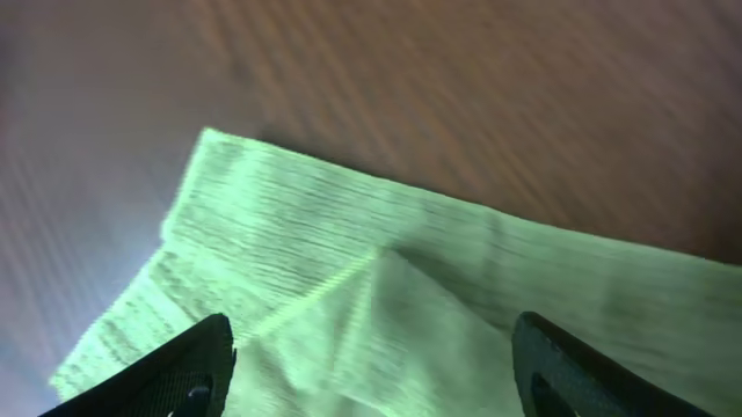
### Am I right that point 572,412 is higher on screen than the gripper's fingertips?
no

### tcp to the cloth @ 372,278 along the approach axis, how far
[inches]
3.3 in

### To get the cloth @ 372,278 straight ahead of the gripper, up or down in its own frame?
down

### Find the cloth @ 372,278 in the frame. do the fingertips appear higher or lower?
lower

